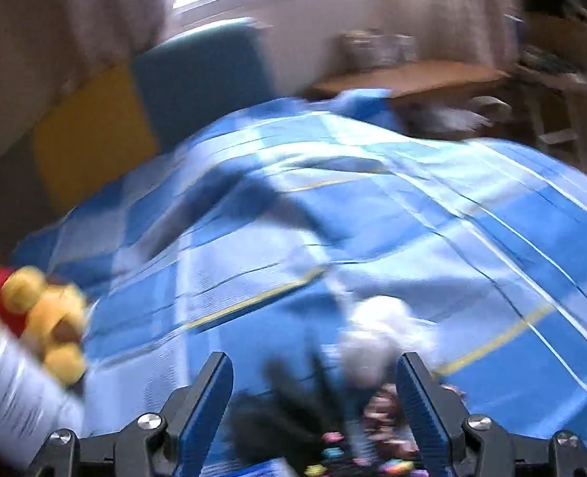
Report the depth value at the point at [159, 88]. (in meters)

0.791

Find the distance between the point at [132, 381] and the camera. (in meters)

0.291

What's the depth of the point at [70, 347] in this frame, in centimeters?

29.5

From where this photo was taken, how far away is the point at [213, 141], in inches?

25.4

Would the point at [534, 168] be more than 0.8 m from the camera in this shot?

No

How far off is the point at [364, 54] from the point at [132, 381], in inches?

50.1

